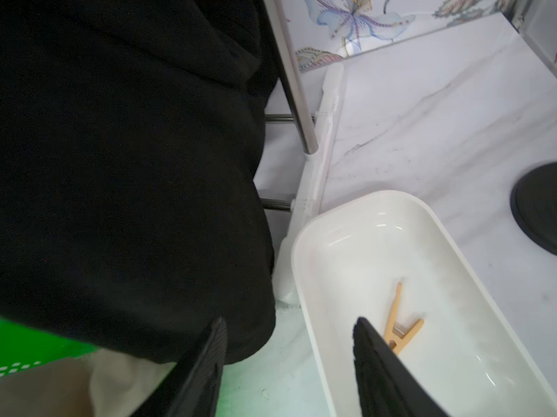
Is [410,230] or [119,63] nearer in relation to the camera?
[119,63]

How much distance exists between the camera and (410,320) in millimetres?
262

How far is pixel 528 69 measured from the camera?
0.336 m

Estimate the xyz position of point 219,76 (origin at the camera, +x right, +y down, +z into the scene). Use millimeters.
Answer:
(-50, -106, 199)

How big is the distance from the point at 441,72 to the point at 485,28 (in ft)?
0.393

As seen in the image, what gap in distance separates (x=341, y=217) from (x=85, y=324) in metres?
0.247

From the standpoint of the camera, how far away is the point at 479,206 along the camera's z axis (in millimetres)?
286

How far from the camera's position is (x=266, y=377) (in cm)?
29.1

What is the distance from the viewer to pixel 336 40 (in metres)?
0.488

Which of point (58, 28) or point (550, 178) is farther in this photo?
point (550, 178)

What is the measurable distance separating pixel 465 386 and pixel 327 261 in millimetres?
177

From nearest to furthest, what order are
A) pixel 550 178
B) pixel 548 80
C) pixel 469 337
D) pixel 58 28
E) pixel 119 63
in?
pixel 58 28 → pixel 119 63 → pixel 469 337 → pixel 550 178 → pixel 548 80

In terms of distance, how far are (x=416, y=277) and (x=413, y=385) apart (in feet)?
0.828

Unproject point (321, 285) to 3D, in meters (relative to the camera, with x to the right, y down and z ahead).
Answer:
(0.057, 0.093, 0.307)

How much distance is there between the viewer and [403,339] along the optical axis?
0.251m

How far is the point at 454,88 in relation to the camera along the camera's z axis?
365 millimetres

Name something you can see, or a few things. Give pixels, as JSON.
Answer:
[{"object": "tray", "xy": [322, 212]}]

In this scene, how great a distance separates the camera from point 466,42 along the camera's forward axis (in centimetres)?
39.4
